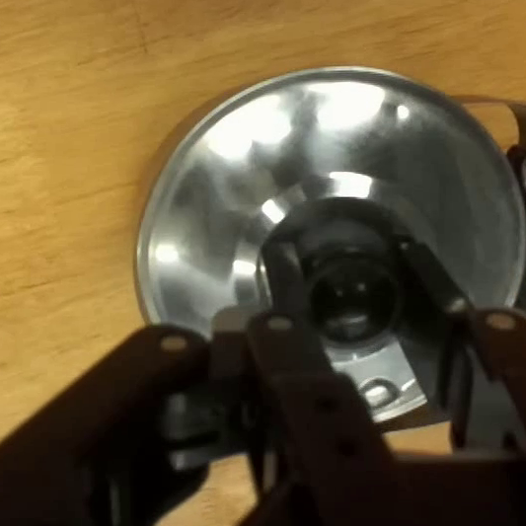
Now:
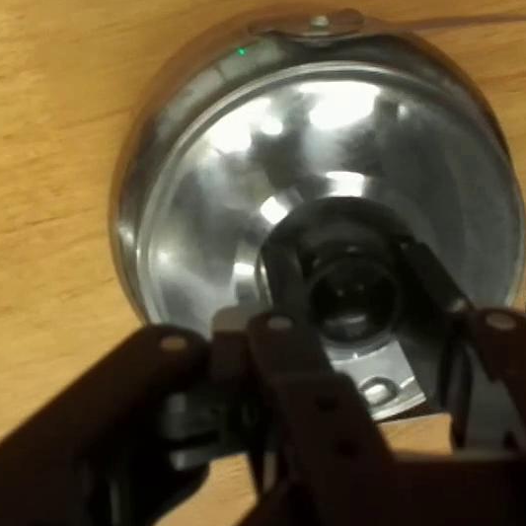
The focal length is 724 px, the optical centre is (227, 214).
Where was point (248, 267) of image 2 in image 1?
moved
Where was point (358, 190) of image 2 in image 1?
moved
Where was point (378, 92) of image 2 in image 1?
moved
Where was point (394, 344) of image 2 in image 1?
moved
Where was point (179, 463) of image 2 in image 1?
on the gripper
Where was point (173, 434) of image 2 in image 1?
on the gripper
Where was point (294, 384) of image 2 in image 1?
on the gripper
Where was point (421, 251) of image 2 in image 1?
on the gripper
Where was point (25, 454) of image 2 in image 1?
on the gripper
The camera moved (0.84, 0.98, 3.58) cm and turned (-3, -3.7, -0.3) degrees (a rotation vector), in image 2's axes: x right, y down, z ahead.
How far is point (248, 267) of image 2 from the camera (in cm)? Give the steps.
Match in image 1: it moved, so can't triangulate
Estimated depth ≈ 17.6 cm
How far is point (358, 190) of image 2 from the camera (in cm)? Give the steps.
Match in image 1: it moved, so can't triangulate
Estimated depth ≈ 17.3 cm
